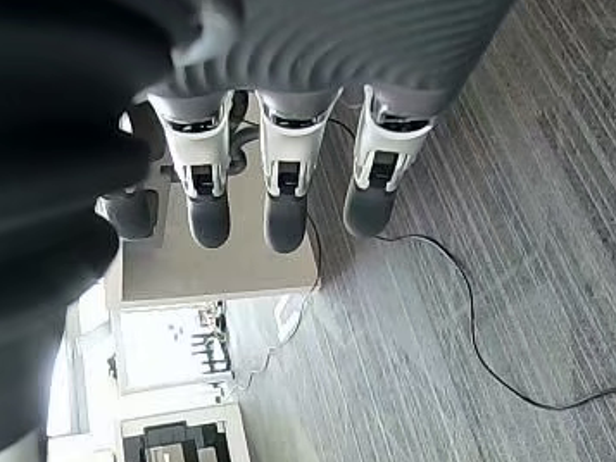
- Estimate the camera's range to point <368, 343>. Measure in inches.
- Roughly 64.2 inches.
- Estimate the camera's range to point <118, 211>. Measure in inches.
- Roughly 6.7 inches.
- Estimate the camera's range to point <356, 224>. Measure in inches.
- Roughly 7.7 inches.
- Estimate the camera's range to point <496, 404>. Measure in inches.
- Roughly 45.0 inches.
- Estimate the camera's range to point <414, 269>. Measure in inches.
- Roughly 55.0 inches.
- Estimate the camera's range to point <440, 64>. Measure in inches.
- Roughly 3.7 inches.
